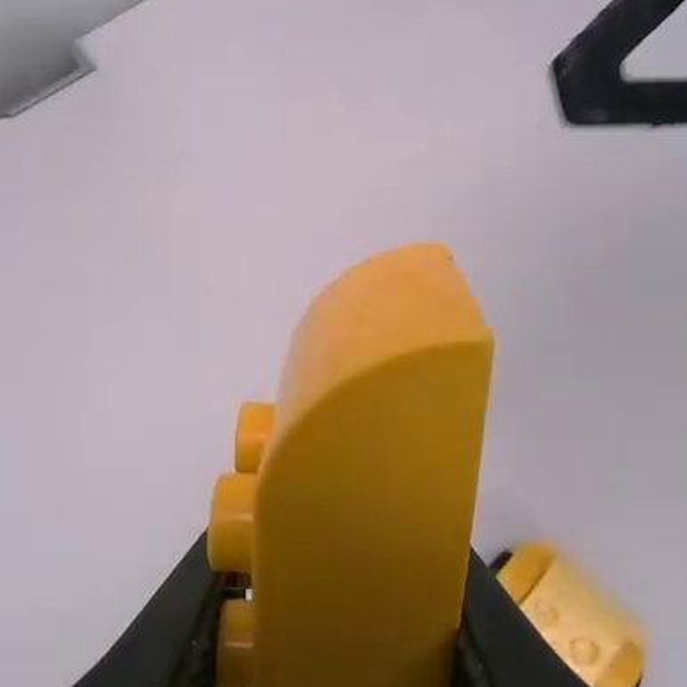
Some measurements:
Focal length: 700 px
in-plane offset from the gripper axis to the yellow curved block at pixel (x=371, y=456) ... right: 0.1 inches; up: 1.3 inches
